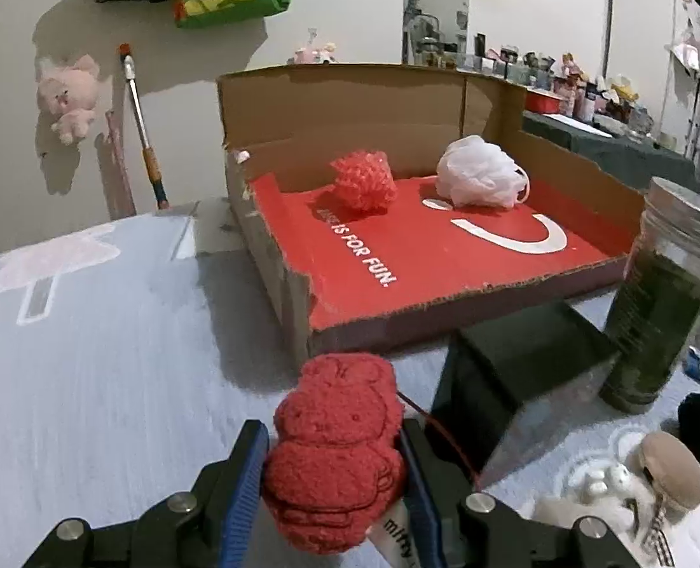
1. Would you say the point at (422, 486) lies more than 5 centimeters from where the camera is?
Yes
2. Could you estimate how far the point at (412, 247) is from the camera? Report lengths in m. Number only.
0.312
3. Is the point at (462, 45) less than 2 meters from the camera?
Yes
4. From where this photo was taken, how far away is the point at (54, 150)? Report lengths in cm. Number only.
87.5
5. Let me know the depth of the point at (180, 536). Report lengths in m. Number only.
0.062
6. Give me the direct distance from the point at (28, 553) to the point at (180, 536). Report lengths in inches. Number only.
5.2
